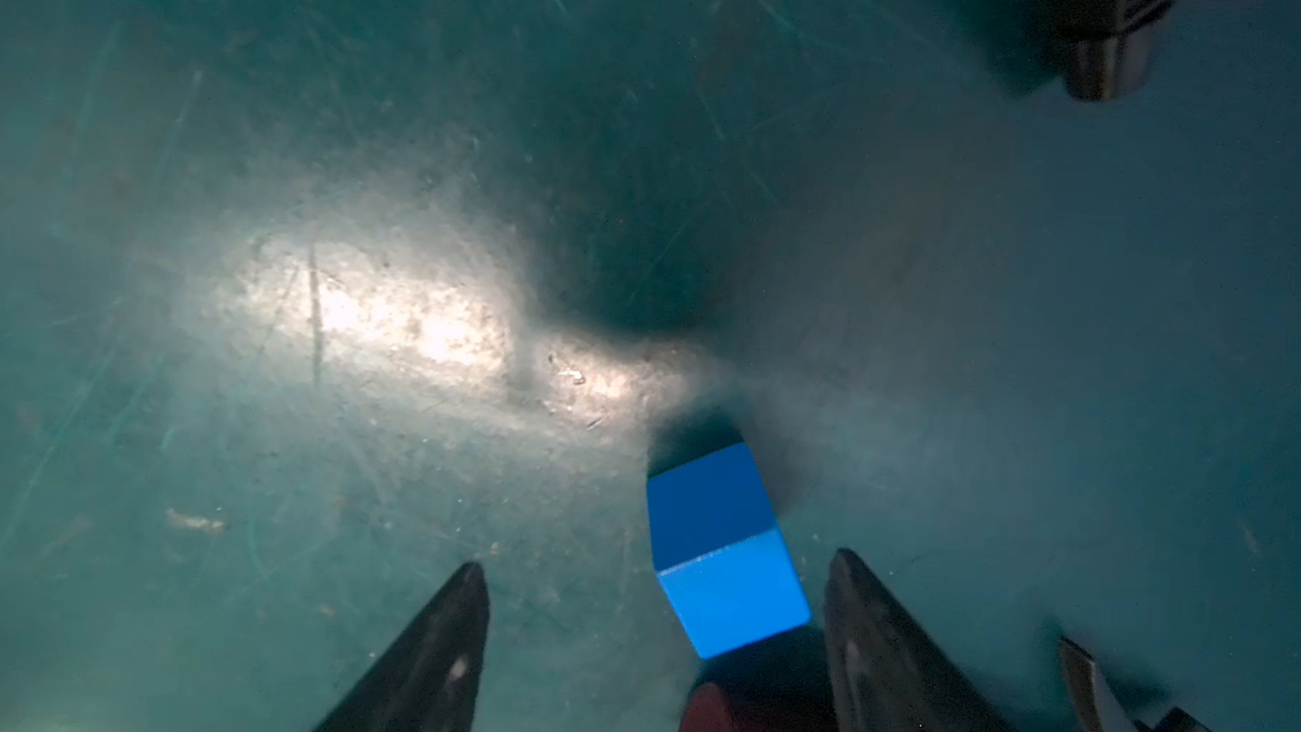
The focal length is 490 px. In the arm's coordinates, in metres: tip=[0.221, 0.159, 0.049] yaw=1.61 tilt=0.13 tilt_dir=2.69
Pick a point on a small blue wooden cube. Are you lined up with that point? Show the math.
Small blue wooden cube: pixel (724, 546)
Spot straight below the gripper: (629, 450)
Error right in the picture ≈ 0.019 m
Error up in the picture ≈ -0.003 m
Picture right, in the arm's axes = (cos(yaw), sin(yaw)) = (cos(1.61), sin(1.61)) = (-0.039, 0.999)
Picture up, in the arm's axes = (-sin(yaw), cos(yaw)) = (-0.999, -0.039)
Move = error right × picture right + error up × picture up = 0.019 × (-0.039, 0.999) + (-0.003) × (-0.999, -0.039) = (0.002, 0.019) m
Goal = tip + move = (0.221, 0.159) + (0.002, 0.019) = (0.223, 0.178) m
Length of the move = √(0.002² + 0.019²) = 0.019 m
Lined up (within 0.02 m)? 0.019 < 0.02, so yes
